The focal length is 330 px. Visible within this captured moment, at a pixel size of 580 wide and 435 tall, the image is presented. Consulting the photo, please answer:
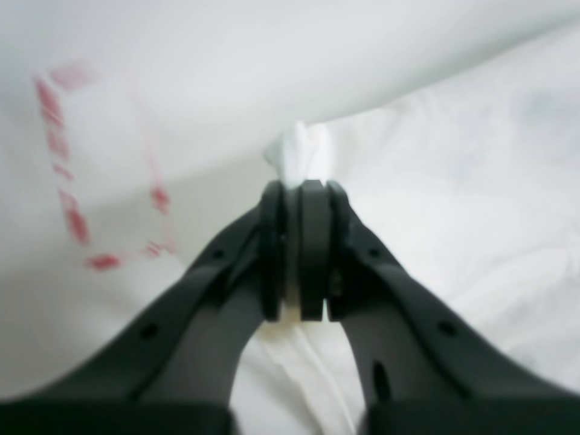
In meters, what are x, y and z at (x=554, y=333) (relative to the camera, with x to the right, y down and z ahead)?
(0.171, 0.075, 0.204)

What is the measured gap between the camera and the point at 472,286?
0.215m

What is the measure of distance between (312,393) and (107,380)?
7.87 inches

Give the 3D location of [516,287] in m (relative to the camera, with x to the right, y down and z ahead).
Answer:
(0.150, 0.046, 0.211)

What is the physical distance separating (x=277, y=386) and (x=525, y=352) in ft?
0.544

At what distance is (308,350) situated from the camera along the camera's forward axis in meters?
0.227

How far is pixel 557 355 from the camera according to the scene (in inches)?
7.89

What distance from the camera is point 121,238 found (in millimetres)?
256

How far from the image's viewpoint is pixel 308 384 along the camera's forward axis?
223mm

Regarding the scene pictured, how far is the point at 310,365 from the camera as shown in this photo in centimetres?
22.5

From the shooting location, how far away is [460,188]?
0.742ft

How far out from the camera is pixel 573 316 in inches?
8.00

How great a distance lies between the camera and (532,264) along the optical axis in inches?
8.33

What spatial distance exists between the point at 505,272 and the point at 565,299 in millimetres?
40

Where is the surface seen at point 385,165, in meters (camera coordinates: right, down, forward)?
(0.068, -0.037, 0.232)
